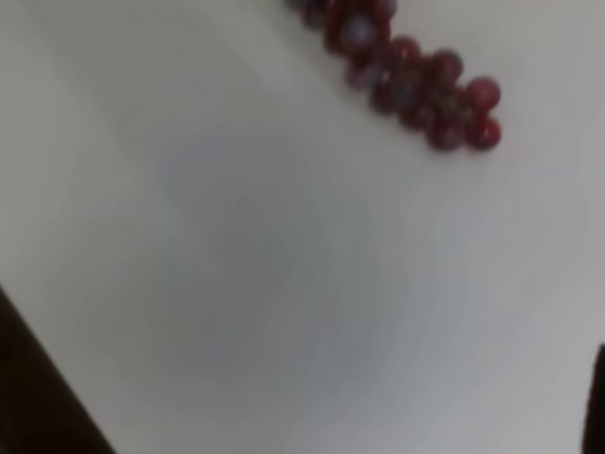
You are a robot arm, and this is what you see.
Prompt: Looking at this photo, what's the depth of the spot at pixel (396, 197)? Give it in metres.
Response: roughly 0.376 m

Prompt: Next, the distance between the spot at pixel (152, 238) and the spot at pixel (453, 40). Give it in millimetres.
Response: roughly 186 mm

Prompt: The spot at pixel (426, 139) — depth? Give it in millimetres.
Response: roughly 383 mm

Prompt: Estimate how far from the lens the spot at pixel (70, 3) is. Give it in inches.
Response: roughly 15.2 in

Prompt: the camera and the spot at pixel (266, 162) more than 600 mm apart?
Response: no

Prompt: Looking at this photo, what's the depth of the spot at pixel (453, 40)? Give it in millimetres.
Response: roughly 416 mm

